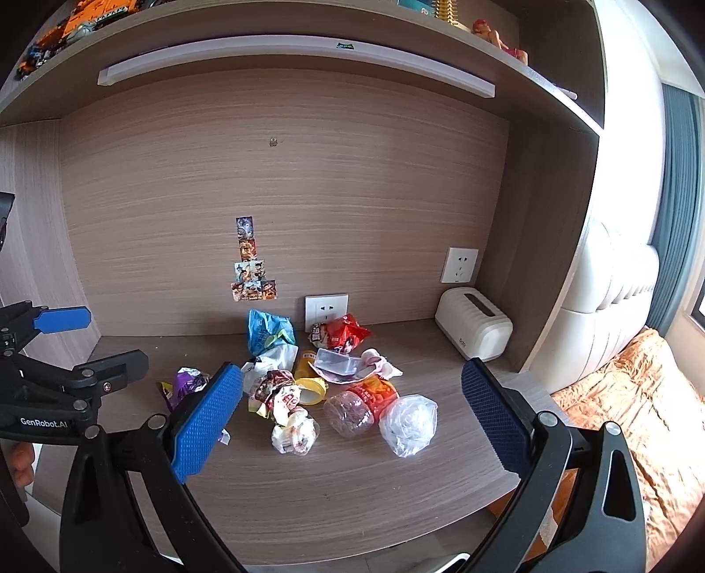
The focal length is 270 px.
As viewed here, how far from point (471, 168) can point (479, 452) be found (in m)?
0.514

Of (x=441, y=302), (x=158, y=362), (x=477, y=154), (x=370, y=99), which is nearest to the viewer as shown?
(x=370, y=99)

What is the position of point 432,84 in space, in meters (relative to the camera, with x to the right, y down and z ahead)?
(0.129, -0.325, 0.326)

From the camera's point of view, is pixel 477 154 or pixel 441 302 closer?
pixel 477 154

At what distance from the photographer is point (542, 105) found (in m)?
0.257

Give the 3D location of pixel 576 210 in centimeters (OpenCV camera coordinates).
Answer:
(38.5, -13.4, 32.8)

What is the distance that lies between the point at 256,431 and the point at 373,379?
0.195m

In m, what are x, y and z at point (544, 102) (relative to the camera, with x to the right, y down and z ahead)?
(0.278, -0.270, 0.241)

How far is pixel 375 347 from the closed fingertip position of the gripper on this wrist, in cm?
41.2

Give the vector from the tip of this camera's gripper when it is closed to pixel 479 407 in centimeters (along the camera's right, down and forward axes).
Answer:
(5.0, 1.1, -3.7)

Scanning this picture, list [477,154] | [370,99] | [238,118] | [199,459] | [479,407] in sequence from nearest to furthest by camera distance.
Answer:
[199,459]
[479,407]
[238,118]
[370,99]
[477,154]

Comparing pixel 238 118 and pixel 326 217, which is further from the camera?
pixel 326 217

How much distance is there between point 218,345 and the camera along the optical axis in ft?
1.579

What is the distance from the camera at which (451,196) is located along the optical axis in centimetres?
48.9

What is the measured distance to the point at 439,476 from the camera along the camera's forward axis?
293 mm

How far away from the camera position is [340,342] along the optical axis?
480mm

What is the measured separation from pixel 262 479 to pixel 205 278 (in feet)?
1.150

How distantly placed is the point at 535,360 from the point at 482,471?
48.4 centimetres

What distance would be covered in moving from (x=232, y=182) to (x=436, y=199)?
369mm

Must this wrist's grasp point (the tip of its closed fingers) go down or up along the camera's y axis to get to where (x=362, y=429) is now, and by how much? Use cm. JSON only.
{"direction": "down", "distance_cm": 15.8}

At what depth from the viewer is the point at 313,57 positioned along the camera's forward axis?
0.835 feet

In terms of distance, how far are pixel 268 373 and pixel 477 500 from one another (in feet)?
1.123

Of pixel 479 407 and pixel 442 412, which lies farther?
pixel 442 412

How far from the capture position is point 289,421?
0.318m

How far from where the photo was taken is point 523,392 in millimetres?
430

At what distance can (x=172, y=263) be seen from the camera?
410 mm

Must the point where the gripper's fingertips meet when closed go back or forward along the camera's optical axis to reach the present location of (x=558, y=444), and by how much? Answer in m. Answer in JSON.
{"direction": "back", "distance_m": 0.078}
